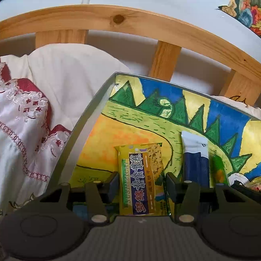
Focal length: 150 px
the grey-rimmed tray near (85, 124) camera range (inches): 7.4
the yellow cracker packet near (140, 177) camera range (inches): 6.1
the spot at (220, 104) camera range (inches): 9.1
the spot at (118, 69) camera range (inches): 10.0
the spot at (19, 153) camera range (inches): 5.4
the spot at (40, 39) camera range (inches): 9.1
